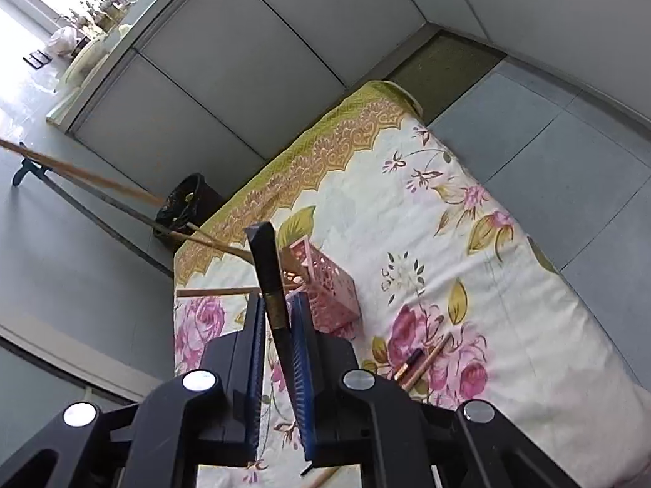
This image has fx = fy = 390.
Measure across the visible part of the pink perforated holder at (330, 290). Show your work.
True size ≈ 11.8 cm
Edge pixels: (300, 240), (344, 325)
Size in the image = √((344 - 300)² + (325 - 240)²) = 96 px
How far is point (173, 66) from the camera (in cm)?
116.8
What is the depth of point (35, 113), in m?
1.144
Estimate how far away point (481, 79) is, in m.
0.961
